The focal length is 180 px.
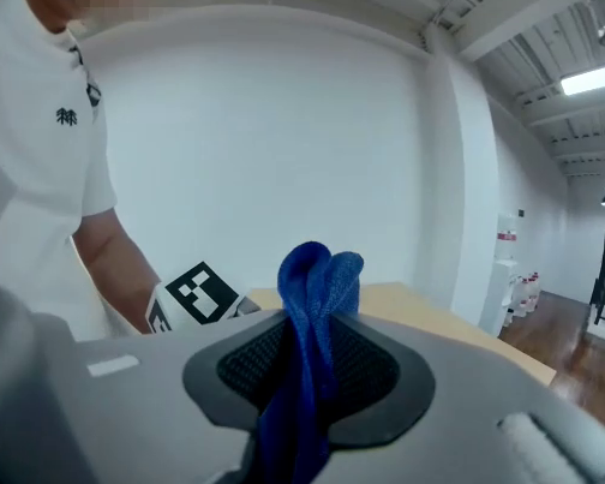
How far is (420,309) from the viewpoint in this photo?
2.578 feet

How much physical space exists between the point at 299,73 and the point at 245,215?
0.97 meters

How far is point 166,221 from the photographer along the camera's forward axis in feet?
3.04

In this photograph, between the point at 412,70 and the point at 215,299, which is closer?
the point at 215,299

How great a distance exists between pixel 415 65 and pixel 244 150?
159.6 centimetres

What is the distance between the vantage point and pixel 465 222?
0.91 m

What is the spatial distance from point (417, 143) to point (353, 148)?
52.5 centimetres

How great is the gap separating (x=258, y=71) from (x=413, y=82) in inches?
46.75

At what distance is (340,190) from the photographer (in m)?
1.03

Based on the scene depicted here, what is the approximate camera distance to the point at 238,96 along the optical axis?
2.823 feet

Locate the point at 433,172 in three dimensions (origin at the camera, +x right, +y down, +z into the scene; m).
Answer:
(0.969, -0.496, 1.085)

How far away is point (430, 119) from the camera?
102.1 cm

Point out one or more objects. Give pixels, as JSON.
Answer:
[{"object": "cloth", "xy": [306, 362]}]

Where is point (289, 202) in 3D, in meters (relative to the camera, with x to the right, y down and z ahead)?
(-0.072, -0.222, 1.001)

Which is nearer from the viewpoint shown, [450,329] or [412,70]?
[450,329]

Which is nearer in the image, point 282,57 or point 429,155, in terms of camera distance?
point 282,57

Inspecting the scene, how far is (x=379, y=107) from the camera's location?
969 millimetres

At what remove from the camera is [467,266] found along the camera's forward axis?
3.180 feet
